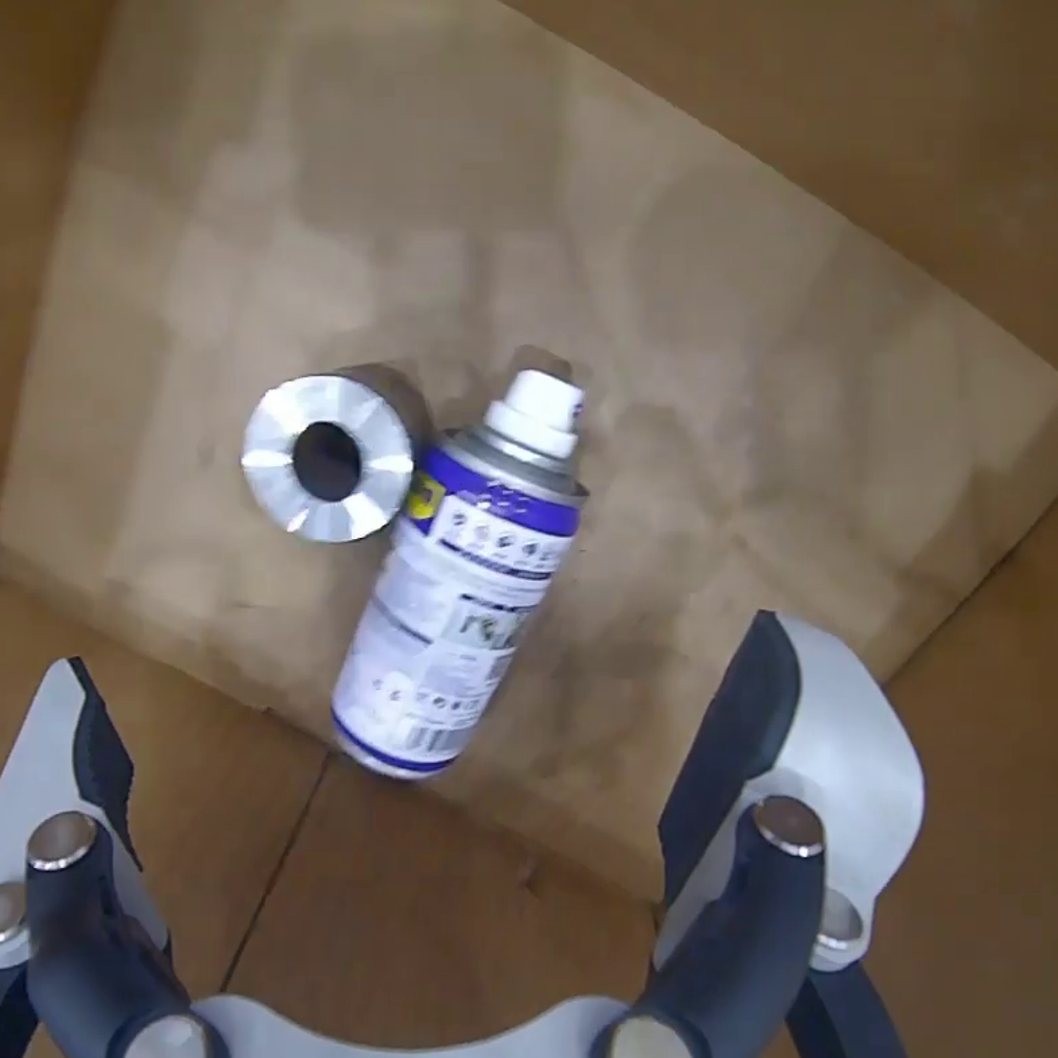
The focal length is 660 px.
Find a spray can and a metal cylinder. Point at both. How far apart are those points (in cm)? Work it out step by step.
Spray can: pixel (487, 526), depth ~ 16.7 cm
Metal cylinder: pixel (330, 446), depth ~ 17.4 cm
Offset in the image plane ~ 4.6 cm
Depth offset = 17.4 - 16.7 = 0.7 cm
Straight-line distance = sqrt(offset in the image plane**2 + depth offset**2) = sqrt(4.6**2 + 0.7**2) = 4.7 cm
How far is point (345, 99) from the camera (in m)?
0.17
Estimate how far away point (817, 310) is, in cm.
17.5
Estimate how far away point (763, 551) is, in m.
0.20
